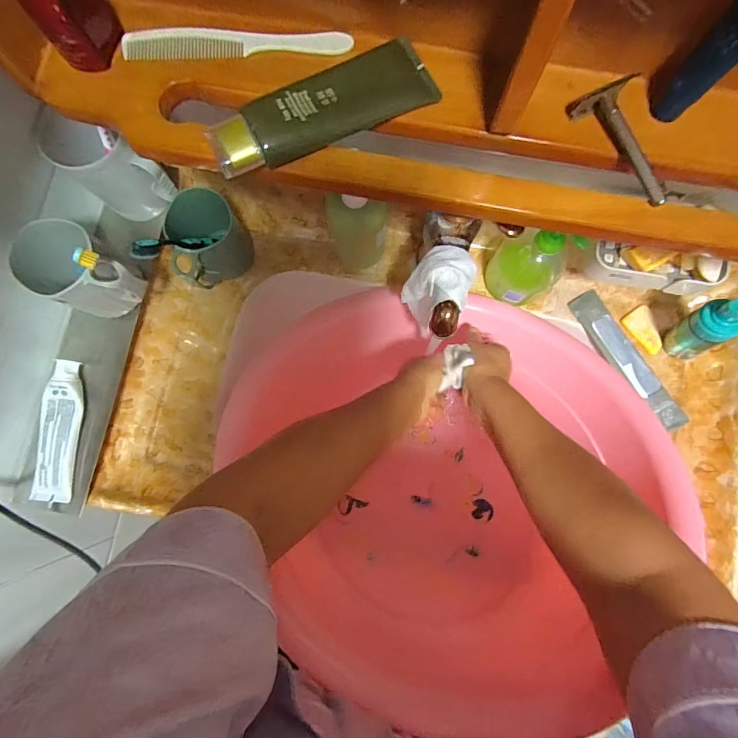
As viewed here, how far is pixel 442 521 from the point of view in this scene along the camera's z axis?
52.2 cm

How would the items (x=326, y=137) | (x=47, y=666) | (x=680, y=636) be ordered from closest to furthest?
(x=47, y=666)
(x=680, y=636)
(x=326, y=137)

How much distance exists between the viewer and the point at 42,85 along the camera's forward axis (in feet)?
0.982

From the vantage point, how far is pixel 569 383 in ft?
1.608

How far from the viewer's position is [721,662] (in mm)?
193

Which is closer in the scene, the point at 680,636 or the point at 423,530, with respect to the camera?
the point at 680,636

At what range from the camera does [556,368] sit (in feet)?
1.649

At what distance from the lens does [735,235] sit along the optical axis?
0.265 metres

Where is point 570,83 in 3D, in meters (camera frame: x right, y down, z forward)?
(0.152, -0.216, 0.289)

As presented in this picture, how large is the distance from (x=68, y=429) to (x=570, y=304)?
69.5cm

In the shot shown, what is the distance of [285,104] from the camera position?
0.861 feet

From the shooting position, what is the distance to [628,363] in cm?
53.7

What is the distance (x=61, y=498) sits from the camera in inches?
18.70

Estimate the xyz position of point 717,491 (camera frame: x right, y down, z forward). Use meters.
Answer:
(0.441, 0.155, 0.482)

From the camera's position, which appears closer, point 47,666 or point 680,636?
point 47,666

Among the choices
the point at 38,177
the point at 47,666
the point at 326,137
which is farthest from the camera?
the point at 38,177

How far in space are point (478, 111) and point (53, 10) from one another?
30.4cm

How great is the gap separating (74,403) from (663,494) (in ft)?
2.222

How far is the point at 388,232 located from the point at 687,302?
436mm

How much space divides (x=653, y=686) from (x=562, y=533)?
10.2cm

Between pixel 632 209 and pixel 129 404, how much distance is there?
0.608 metres

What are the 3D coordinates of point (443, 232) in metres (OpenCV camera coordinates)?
(0.082, -0.149, 0.418)

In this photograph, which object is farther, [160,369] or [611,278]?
[160,369]
